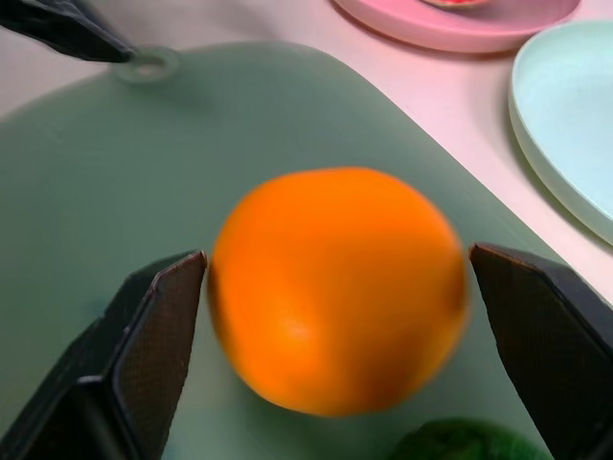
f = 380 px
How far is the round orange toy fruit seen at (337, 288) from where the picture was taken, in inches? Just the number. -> 3.2
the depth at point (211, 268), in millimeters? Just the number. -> 96
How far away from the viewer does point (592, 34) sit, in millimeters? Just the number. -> 248
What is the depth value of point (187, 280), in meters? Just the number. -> 0.083
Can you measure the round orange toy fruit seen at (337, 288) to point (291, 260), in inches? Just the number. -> 0.5
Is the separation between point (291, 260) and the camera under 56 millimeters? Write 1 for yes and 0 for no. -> 0
